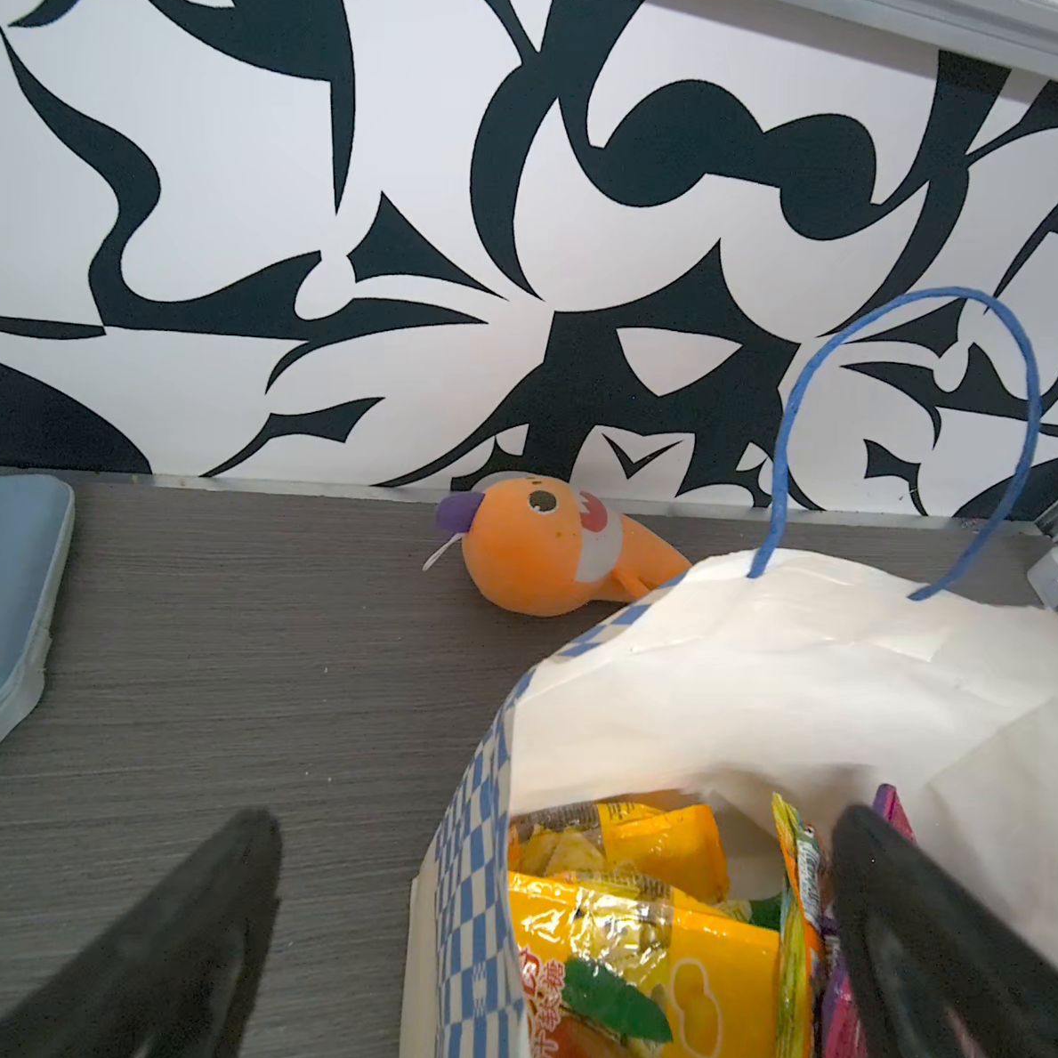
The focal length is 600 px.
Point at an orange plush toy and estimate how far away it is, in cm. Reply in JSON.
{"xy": [553, 552], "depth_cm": 42.8}
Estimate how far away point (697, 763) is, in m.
0.317
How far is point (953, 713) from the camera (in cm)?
27.6
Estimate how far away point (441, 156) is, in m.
0.390
